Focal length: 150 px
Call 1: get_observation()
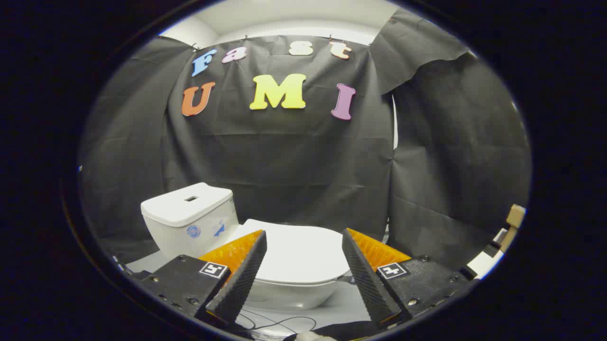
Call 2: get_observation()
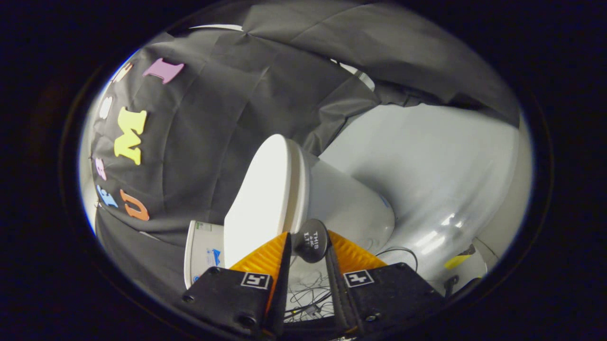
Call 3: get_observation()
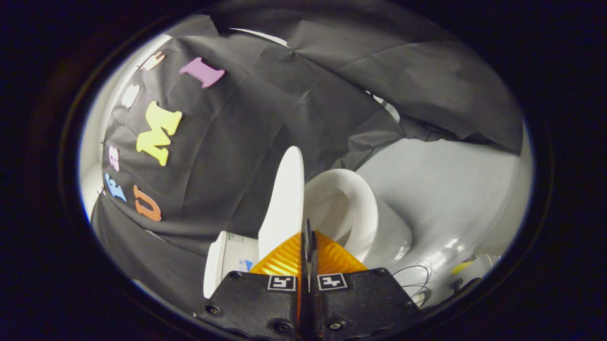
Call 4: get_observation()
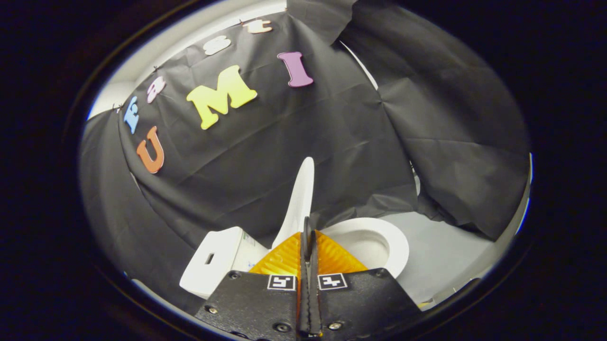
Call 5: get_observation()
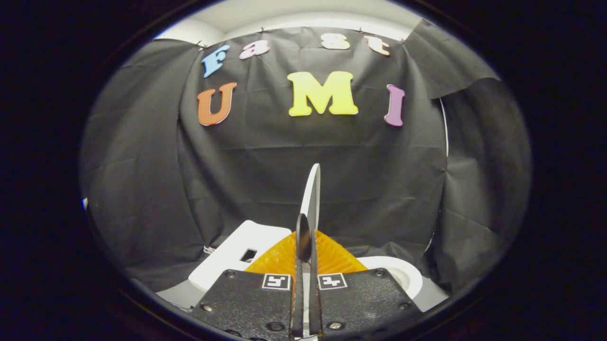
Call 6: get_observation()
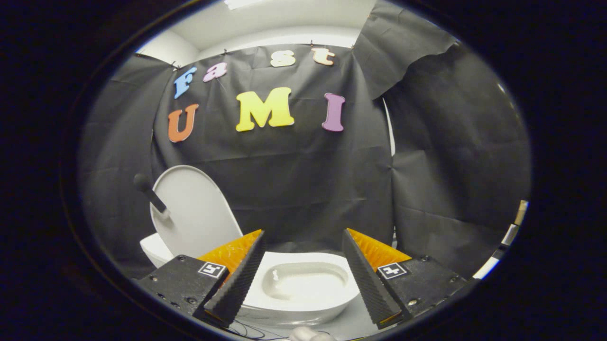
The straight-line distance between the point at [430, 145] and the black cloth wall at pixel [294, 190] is 885 millimetres.
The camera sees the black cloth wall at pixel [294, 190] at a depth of 1027 millimetres.
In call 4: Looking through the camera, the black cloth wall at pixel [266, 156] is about 885 millimetres away.
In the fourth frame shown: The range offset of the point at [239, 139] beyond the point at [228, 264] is 526 millimetres.
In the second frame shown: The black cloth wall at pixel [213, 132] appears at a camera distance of 738 millimetres.
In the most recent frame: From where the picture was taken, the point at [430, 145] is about 554 millimetres away.
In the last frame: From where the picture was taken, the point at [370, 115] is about 899 millimetres away.
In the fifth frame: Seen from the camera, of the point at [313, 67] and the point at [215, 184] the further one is the point at [215, 184].
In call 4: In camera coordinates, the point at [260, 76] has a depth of 686 millimetres.
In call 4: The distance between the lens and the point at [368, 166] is 986 millimetres.
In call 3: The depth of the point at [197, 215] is 881 millimetres.
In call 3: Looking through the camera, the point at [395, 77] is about 391 millimetres away.
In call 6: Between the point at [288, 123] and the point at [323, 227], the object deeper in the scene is the point at [323, 227].
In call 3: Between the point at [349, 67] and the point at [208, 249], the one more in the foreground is the point at [349, 67].
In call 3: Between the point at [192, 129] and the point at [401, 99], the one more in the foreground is the point at [401, 99].
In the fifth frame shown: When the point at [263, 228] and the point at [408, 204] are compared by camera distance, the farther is the point at [408, 204].
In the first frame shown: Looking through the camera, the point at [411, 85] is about 589 millimetres away.
